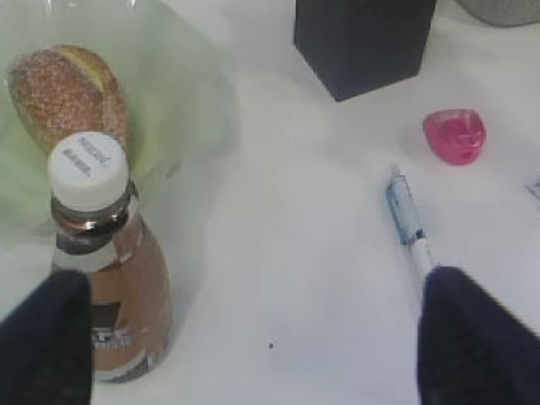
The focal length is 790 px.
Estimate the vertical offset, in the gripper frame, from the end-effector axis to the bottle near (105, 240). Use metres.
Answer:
down: 0.102
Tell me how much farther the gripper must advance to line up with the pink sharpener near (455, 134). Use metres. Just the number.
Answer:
0.393
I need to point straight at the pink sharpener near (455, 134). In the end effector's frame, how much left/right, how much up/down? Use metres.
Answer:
right: 0.140, down: 0.130
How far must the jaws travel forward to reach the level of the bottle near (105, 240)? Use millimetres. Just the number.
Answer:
202
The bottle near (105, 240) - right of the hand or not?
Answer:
nope
